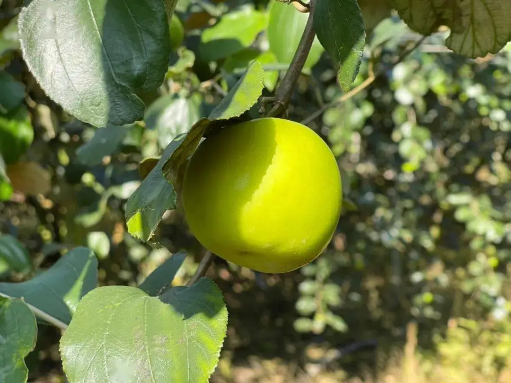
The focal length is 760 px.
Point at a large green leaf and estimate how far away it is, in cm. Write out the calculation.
Position in the image: (177, 155)
Endpoints: (128, 231), (260, 64)
Apparent size = sqrt((260 - 128)^2 + (231 - 64)^2) = 213 px
True size ≈ 6.3 cm
Depth = focal length * true size / apparent size = 760 * 6.3 / 213 = 22.5 cm
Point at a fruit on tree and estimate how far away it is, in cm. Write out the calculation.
Position in the image: (263, 195)
Endpoints: (183, 181), (339, 207)
Apparent size = sqrt((339 - 183)^2 + (207 - 181)^2) = 158 px
True size ≈ 5.2 cm
Depth = focal length * true size / apparent size = 760 * 5.2 / 158 = 25.0 cm
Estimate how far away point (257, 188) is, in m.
0.241
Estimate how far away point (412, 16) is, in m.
0.279
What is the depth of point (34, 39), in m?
0.228
